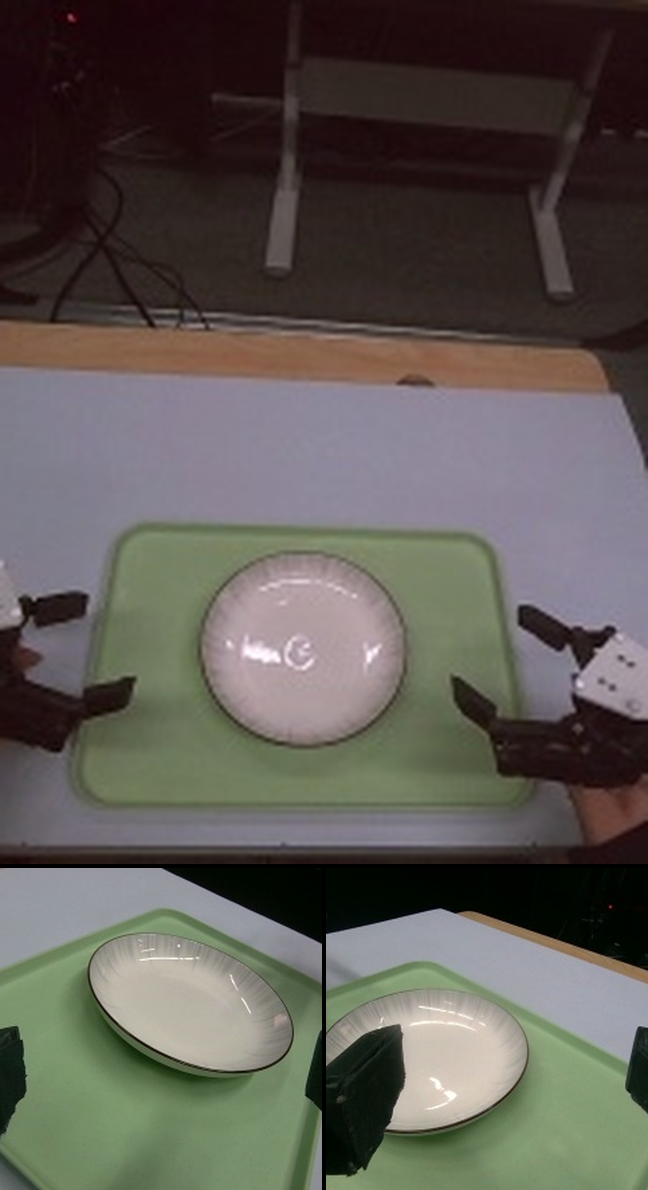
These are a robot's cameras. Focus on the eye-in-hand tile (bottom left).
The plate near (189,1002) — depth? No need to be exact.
11 in.
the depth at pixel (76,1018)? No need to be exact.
9 in.
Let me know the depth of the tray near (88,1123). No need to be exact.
7 in.
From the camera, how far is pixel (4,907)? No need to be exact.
13 in.
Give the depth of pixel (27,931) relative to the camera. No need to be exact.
12 in.
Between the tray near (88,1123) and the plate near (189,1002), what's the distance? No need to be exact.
6 in.
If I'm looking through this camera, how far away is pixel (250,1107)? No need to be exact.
9 in.
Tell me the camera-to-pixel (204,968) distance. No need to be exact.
13 in.
